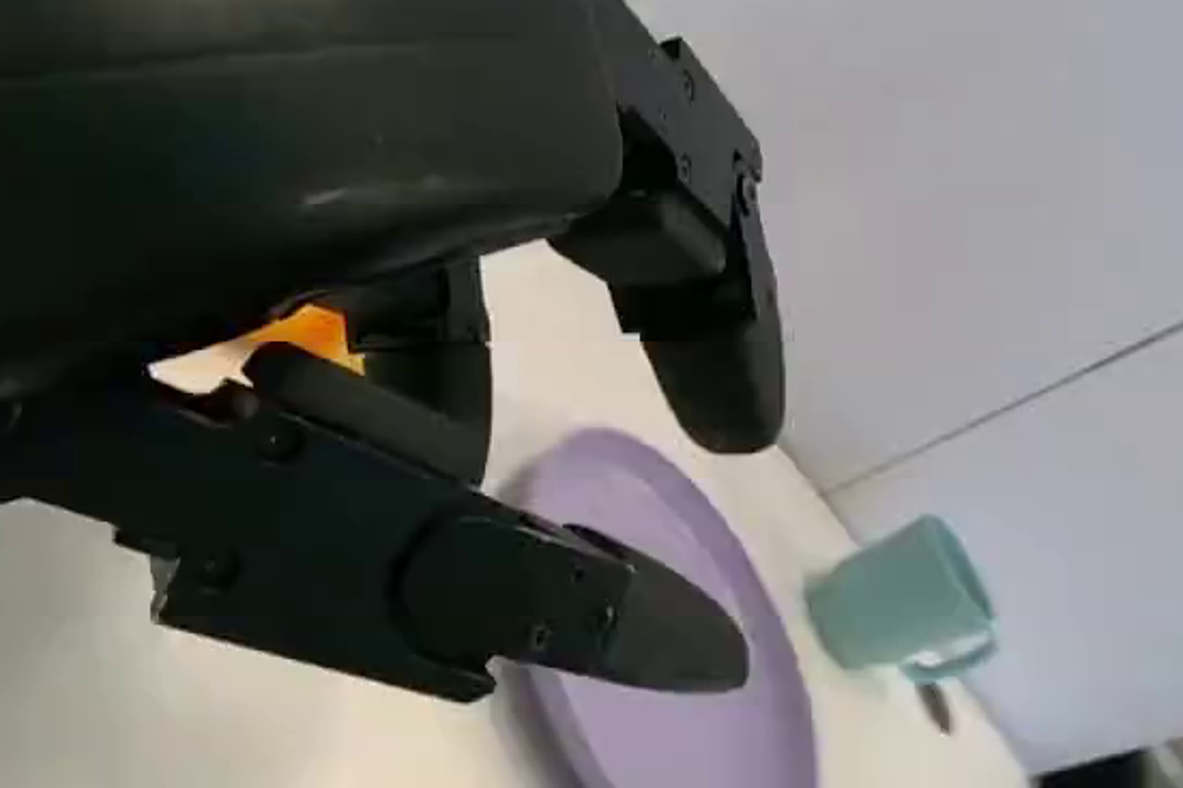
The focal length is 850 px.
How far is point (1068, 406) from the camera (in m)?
0.593
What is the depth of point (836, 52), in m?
0.513
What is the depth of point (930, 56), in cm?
50.1
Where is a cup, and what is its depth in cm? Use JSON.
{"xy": [907, 602], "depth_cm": 51.7}
